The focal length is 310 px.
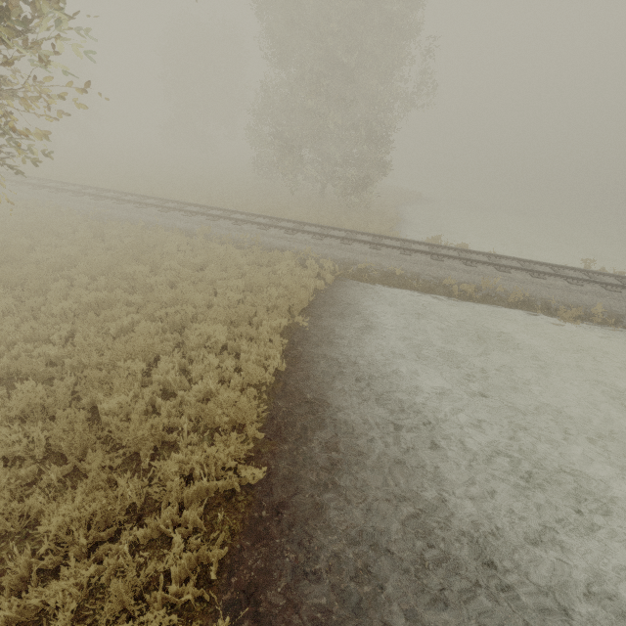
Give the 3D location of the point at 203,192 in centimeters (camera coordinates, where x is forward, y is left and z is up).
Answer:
(2409, 840, 930)

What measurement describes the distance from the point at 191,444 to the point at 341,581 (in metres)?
3.15

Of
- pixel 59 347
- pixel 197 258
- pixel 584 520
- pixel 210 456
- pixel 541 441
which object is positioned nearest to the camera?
pixel 210 456

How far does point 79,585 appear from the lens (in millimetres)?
3484

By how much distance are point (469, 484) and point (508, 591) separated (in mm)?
1517

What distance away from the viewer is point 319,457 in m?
5.64

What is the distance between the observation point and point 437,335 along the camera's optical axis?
10.0 m

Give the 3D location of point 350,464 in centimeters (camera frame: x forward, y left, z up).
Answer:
(561, -67, -271)

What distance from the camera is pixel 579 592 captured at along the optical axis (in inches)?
172

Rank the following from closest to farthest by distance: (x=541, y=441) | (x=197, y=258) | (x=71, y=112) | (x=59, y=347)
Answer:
(x=541, y=441), (x=59, y=347), (x=197, y=258), (x=71, y=112)

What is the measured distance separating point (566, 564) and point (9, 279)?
13952mm

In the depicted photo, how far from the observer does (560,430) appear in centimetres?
712

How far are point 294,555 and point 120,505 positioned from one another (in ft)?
8.35

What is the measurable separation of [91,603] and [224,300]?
6842mm

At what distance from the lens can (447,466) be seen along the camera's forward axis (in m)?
5.86

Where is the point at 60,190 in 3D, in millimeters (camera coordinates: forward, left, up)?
(17906, 14465, 7023)

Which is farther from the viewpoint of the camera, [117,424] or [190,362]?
[190,362]

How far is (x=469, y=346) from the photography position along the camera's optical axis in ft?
31.9

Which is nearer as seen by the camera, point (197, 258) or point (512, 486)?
point (512, 486)

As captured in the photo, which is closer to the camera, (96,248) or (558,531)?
(558,531)

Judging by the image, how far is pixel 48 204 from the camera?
16.1 m
